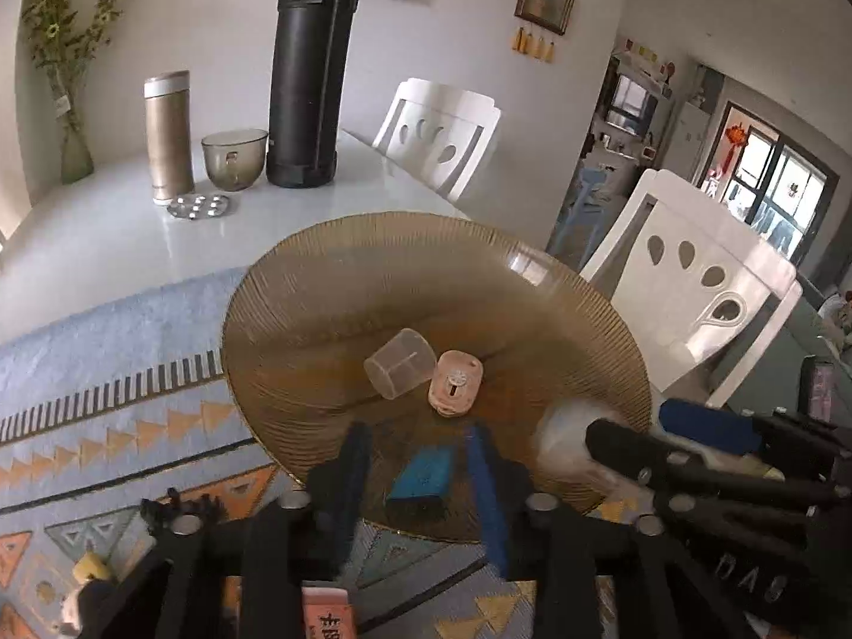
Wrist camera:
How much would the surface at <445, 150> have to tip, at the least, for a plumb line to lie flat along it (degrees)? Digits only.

20

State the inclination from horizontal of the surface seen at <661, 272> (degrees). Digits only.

73

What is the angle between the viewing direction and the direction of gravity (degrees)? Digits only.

51

